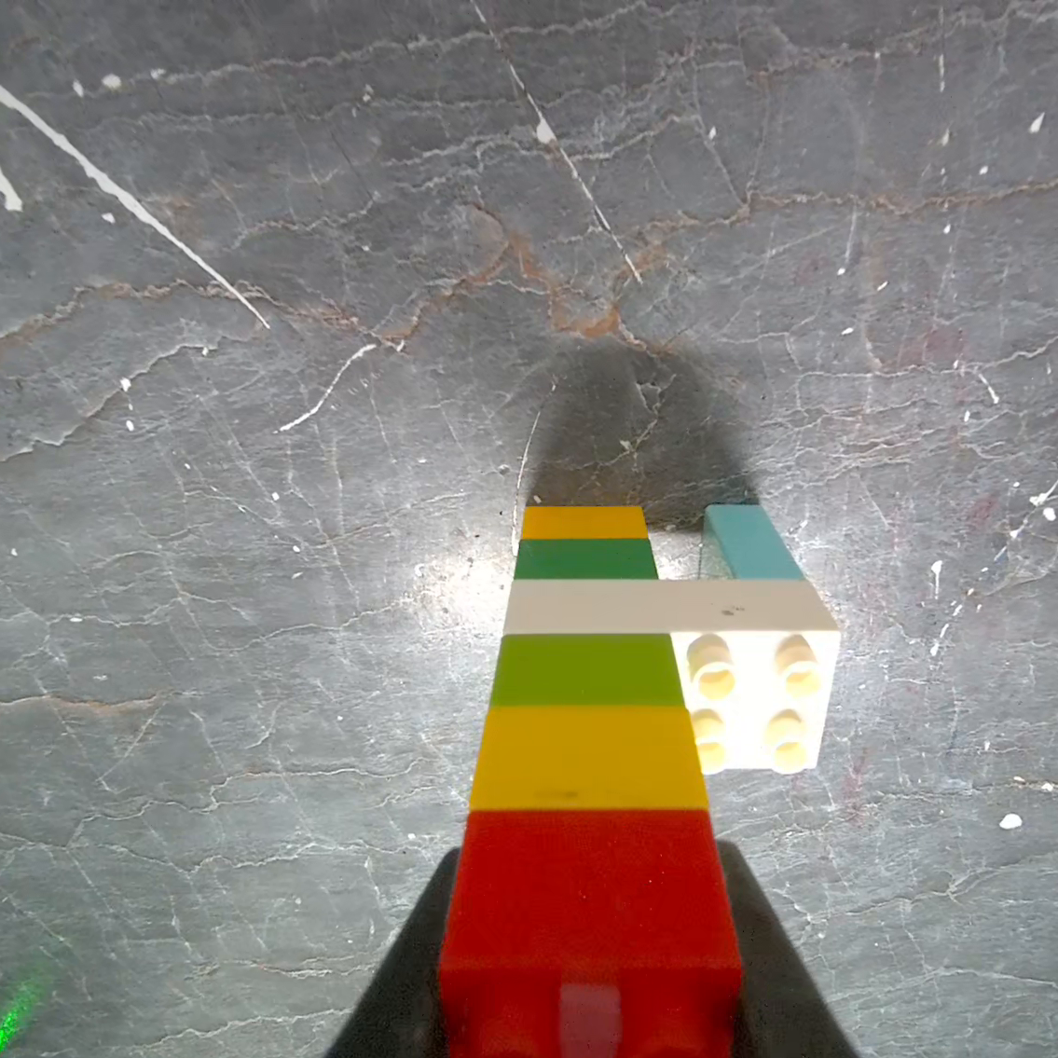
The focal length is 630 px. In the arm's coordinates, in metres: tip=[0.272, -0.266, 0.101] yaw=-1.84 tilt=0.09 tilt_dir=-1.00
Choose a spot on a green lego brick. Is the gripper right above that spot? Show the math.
Green lego brick: at (564, 669)
Going straight down, the gripper lands at: (570, 591)
Error right in the image ≈ -0.003 m
Error up in the image ≈ 0.024 m (measured in the arm's xy plane; from this camera angle, the point appears below the landing spot)
Image right, in the arm's axes = (cos(yaw), sin(yaw)) = (cos(-1.84), sin(-1.84)) = (-0.266, -0.964)
Image up, in the arm's axes = (-sin(yaw), cos(yaw)) = (0.964, -0.266)
Move = error right · image right + error up · image up = -0.003 · (-0.266, -0.964) + 0.024 · (0.964, -0.266) = (0.024, -0.003) m
New position = tip + move = (0.272, -0.266) + (0.024, -0.003) = (0.296, -0.269) m
Length of the move = √(0.024² + (-0.003)²) = 0.024 m
Lined up (within 0.02 m)? 0.024 ≥ 0.02, so no
